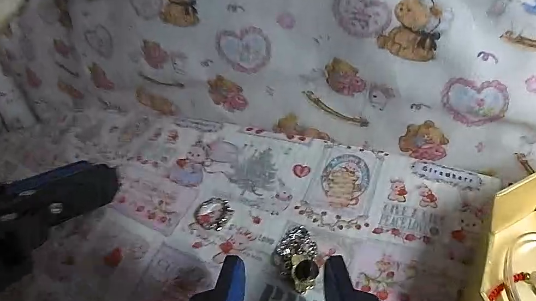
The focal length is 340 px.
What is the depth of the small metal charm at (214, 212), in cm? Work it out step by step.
Real span ≈ 2.1 cm
Edge pixels: (200, 227), (226, 200)
Span in the image = √((226 − 200)² + (227 − 200)²) = 37 px
Distance = focal length × real span / span in the image = 340 × 2.1 / 37 = 19.3 cm
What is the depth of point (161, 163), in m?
0.217
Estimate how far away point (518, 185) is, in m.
0.125
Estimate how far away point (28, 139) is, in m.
0.303
